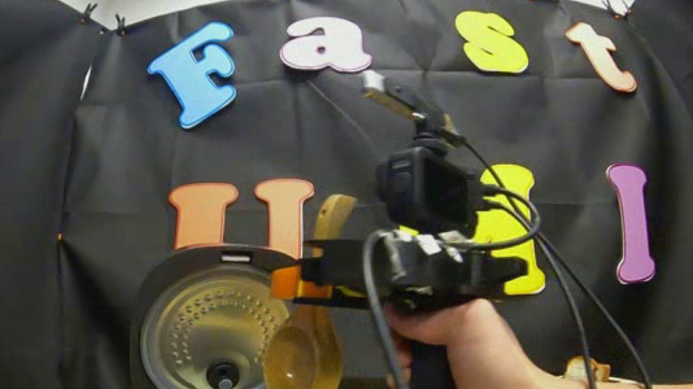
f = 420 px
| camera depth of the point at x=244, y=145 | 0.92 m |
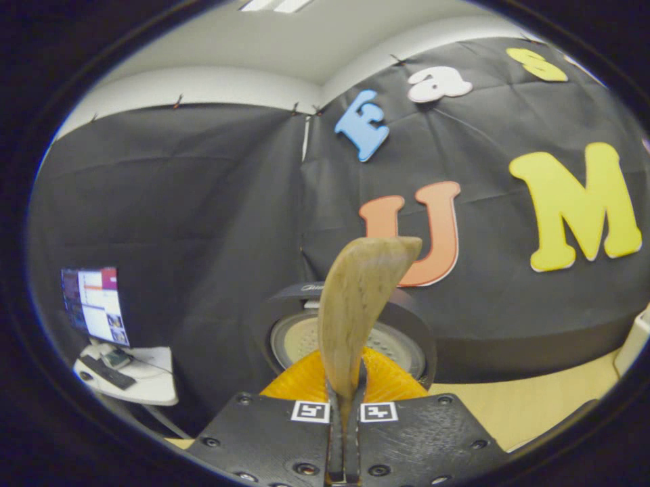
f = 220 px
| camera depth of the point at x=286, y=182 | 1.02 m |
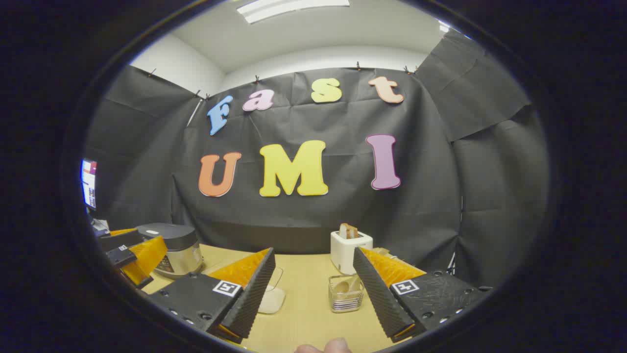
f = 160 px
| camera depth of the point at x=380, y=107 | 0.74 m |
